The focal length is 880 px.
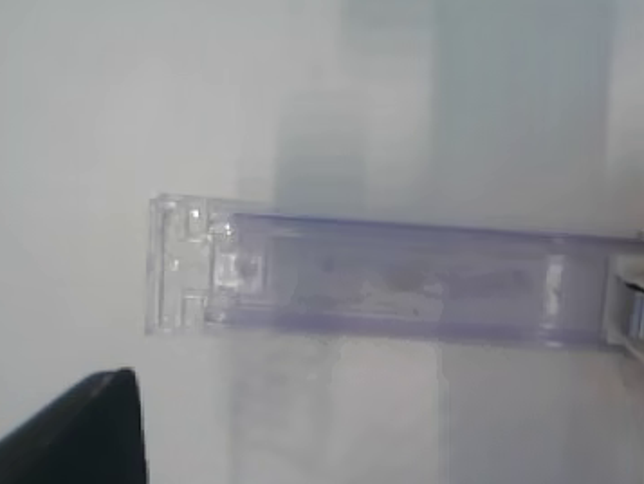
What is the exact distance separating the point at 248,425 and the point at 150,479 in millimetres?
34

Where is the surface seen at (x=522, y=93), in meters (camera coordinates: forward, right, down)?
(0.249, 0.058, -0.043)

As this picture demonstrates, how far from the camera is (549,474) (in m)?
0.27

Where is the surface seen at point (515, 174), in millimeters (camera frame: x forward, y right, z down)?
(254, 56, -20)

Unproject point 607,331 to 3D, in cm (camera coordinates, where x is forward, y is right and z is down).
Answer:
(26.3, 8.6, 2.7)

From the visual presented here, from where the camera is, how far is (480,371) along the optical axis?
0.27 metres

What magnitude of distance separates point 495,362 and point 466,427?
22 millimetres

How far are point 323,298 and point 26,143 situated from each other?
9.5 centimetres

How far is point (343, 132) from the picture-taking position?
9.97 inches

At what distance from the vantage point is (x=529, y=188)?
0.25m

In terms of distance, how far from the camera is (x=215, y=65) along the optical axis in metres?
0.25

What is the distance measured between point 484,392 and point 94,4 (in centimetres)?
15.9

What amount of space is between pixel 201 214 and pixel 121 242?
0.080 ft

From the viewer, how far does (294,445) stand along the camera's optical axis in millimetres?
274

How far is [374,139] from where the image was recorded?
253mm

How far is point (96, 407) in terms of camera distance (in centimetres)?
10.8

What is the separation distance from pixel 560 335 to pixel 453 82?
3.26 inches

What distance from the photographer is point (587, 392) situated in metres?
0.27
